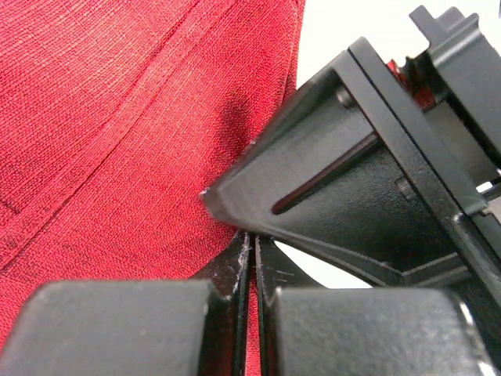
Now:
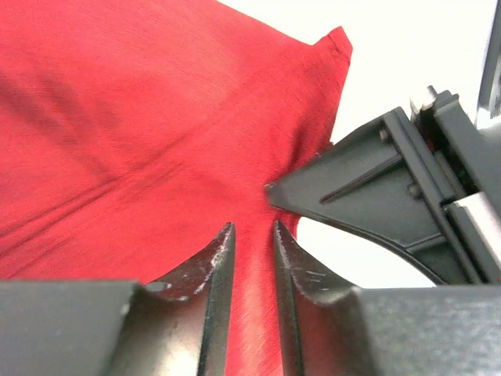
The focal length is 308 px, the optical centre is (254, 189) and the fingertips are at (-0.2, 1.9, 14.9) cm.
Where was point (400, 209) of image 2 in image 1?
[389, 217]
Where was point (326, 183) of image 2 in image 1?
[275, 183]
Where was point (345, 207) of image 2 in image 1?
[309, 218]
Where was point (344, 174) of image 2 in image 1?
[299, 166]
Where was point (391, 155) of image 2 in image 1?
[363, 132]
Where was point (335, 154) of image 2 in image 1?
[279, 137]
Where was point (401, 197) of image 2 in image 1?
[390, 196]
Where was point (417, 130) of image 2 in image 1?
[402, 84]
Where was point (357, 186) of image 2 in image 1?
[321, 183]
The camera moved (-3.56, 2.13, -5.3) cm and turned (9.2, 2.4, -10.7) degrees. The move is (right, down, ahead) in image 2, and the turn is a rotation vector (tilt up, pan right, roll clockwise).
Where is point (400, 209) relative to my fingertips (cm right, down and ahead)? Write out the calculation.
In image 1: (389, 217)
Lens distortion: small
Corrected for the turn = (389, 217) rotated by (-9.2, -2.4, 10.7) degrees = (366, 291)
Shift in y = 291 - 209 = 82 px
Pixels from centre = 291 - 189 = 102 px
Depth = (focal length * move down - pixels from centre * move ahead) / shift = (308 * 2.13 - 102 * (-5.3)) / 82 = (656.04 - (-540.6)) / 82 = 1196.64 / 82 = 14.6 cm
Right of the camera = (x - centre x) * depth / focal length = (400 - 254) * 14.6 / 308 = 6.9 cm
Down from the camera = (y - centre y) * depth / focal length = (209 - 189) * 14.6 / 308 = 0.9 cm
From the fingertips = (right, down, depth) - fingertips = (6.9, 0.9, 14.6) - (-0.2, 1.9, 14.9) = (7.1, -1.0, -0.3) cm
Between the fingers? no
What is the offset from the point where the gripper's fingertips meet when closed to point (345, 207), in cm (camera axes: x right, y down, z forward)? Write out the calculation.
In image 1: (309, 218)
Lens distortion: small
Corrected for the turn = (309, 218) rotated by (-9.2, -2.4, 10.7) degrees = (286, 277)
Shift in y = 277 - 207 = 70 px
Pixels from centre = 277 - 189 = 88 px
Depth = (focal length * move down - pixels from centre * move ahead) / shift = (308 * 2.13 - 88 * (-5.3)) / 70 = (656.04 - (-466.4)) / 70 = 1122.44 / 70 = 16.0 cm
Right of the camera = (x - centre x) * depth / focal length = (345 - 254) * 16.0 / 308 = 4.7 cm
Down from the camera = (y - centre y) * depth / focal length = (207 - 189) * 16.0 / 308 = 0.9 cm
From the fingertips = (right, down, depth) - fingertips = (4.7, 0.9, 16.0) - (-0.2, 1.9, 14.9) = (4.9, -1.0, 1.1) cm
Between the fingers? maybe
